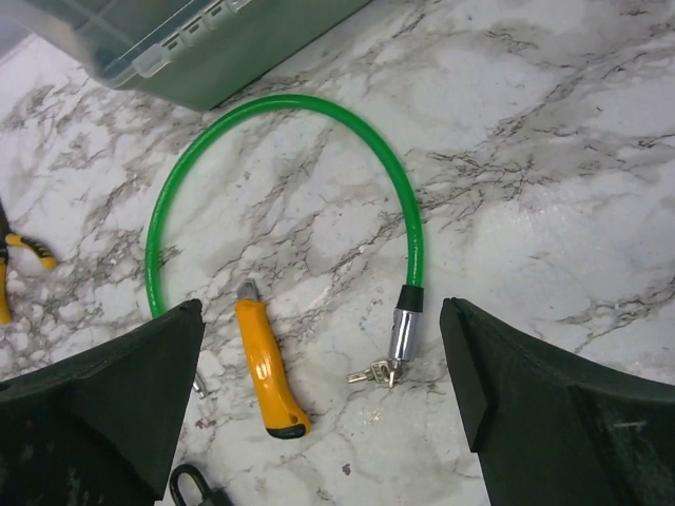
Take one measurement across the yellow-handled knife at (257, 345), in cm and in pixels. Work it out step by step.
Physical span ~ 13.6 cm
Edge pixels: (237, 293), (293, 438)
Span in the image = sqrt((293 - 237)**2 + (438 - 293)**2) = 155 px
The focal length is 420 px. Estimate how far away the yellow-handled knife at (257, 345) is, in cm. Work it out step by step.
Distance = focal length * physical span / span in the image = 420 * 13.6 / 155 = 36.9 cm
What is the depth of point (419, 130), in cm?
33.8
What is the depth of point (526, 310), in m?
0.306
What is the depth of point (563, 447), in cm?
7.0
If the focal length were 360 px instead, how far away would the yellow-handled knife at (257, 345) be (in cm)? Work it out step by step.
Distance = focal length * physical span / span in the image = 360 * 13.6 / 155 = 31.6 cm
